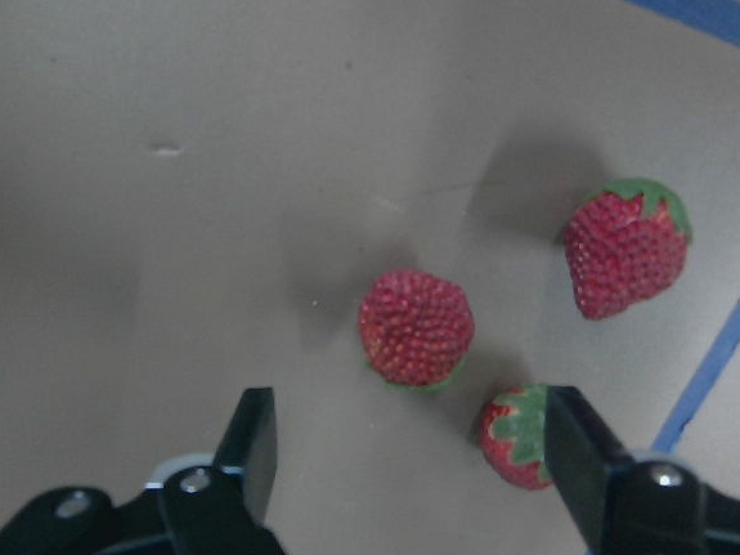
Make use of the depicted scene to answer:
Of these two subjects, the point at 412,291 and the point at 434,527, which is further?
the point at 434,527

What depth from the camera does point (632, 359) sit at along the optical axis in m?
0.202

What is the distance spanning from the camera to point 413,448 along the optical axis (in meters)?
0.204

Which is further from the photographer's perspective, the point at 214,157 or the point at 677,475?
the point at 214,157

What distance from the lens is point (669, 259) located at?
0.153m

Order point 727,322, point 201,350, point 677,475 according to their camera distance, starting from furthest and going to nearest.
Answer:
point 727,322 → point 201,350 → point 677,475

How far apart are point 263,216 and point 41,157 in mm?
56

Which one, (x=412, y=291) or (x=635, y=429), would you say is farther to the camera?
(x=635, y=429)

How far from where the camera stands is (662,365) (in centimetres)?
20.5

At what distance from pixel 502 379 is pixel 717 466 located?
0.338 ft

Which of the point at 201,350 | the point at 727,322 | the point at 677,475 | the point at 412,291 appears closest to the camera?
the point at 677,475

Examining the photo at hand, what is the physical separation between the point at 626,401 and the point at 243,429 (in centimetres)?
14.1

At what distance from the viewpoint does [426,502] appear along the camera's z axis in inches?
8.48

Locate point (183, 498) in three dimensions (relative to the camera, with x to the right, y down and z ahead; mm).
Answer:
(-31, 37, 101)

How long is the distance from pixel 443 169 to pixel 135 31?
0.274ft

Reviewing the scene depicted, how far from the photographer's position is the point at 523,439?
17.6 centimetres

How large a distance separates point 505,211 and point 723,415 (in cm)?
12.3

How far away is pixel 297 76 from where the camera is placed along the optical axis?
148mm

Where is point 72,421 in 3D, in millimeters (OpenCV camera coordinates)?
(-89, 43, 180)

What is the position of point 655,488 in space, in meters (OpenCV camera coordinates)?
(0.049, 0.036, 0.103)

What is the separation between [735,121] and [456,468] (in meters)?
0.139

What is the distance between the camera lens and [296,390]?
0.614 ft

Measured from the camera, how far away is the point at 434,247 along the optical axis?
173 millimetres
